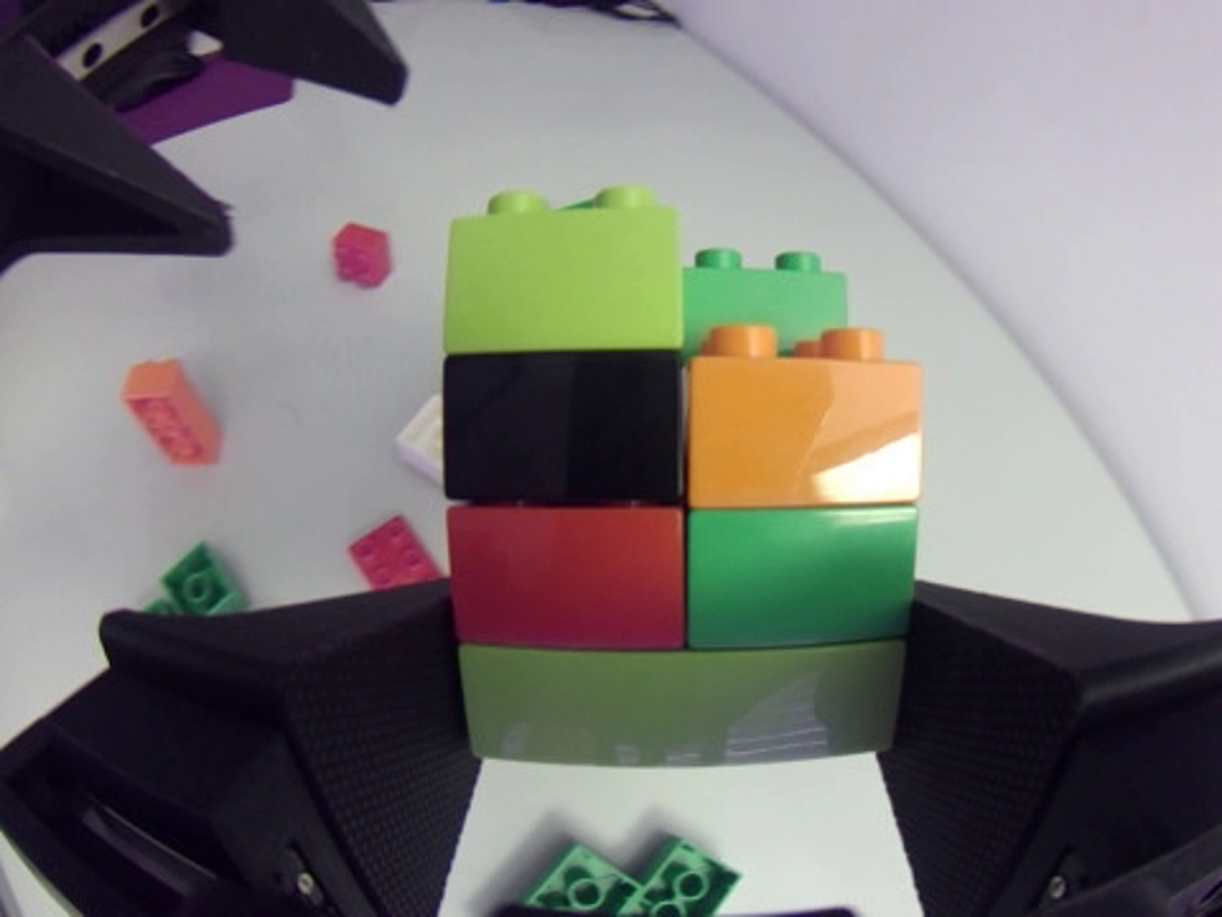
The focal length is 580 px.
Question: Which way, right or left in the camera's view, would the black block at [563, 421] move if kicked on the side turned toward the green brick at [800, 574]?
Answer: left

Question: With pixel x increasing to the right, is the image centre's x minus the green brick at [800, 574]'s x-coordinate negative or positive?
Answer: negative

Question: If the white block at [421, 434] and the black block at [563, 421] were towed in a line straight toward the camera, would the black block at [563, 421] be in front?
Answer: yes

Question: Would the black block at [563, 421] need a longer hook than the white block at [421, 434] to pull it in to the camera?
Answer: no

